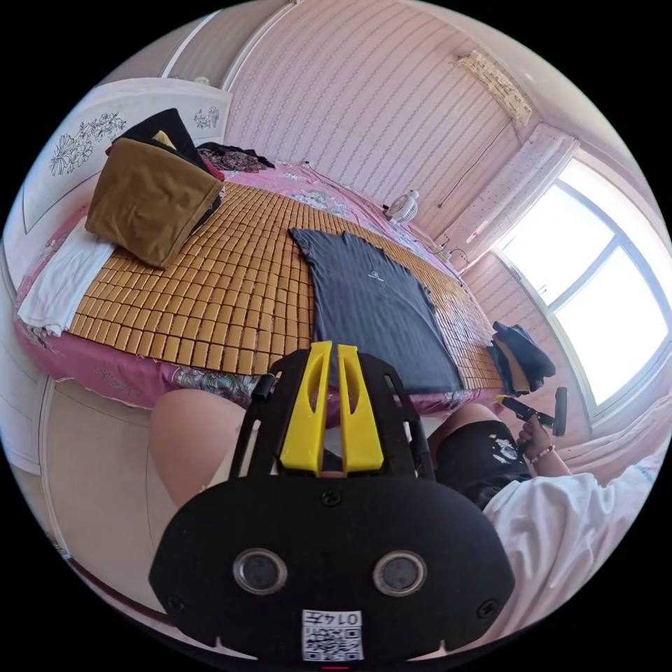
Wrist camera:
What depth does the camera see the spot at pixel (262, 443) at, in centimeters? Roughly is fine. 6 cm.
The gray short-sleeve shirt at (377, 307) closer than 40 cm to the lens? No.
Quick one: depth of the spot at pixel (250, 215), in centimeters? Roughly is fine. 52 cm.
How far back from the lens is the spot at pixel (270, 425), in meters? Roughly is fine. 0.07 m.
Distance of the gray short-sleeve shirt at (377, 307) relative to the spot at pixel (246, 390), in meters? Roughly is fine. 0.40 m.
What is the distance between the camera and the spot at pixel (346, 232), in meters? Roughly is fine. 0.72 m.
